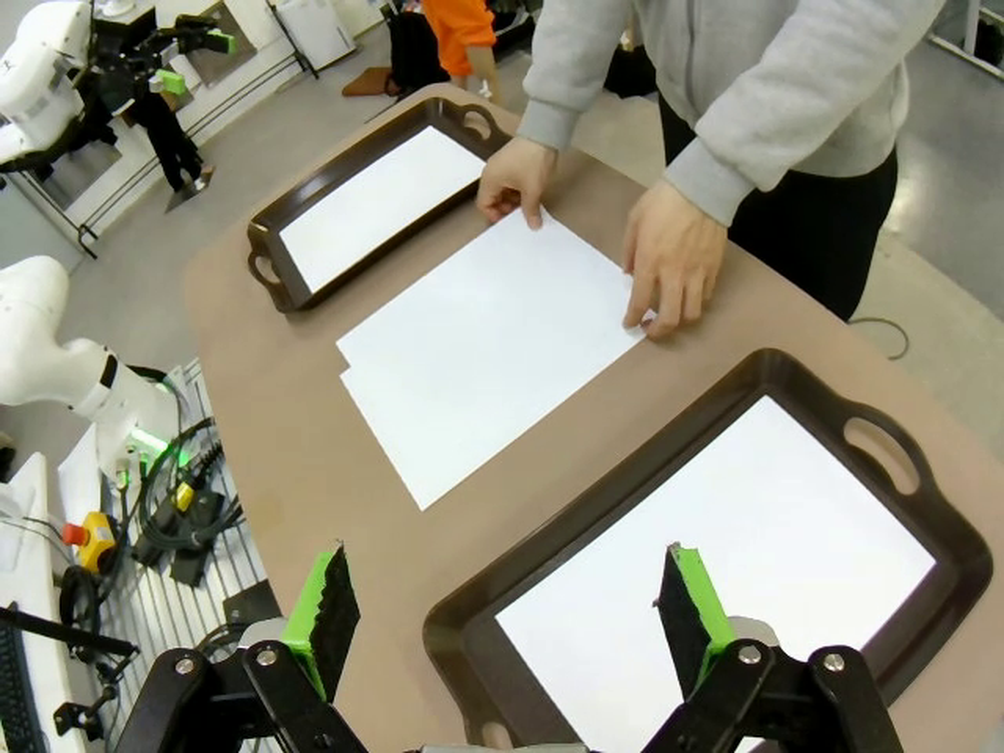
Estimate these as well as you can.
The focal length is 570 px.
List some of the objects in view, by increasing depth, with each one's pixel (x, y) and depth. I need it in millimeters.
1. brown serving tray: [487, 676], 414 mm
2. red emergency stop button: [72, 534], 725 mm
3. brown serving tray: [472, 126], 816 mm

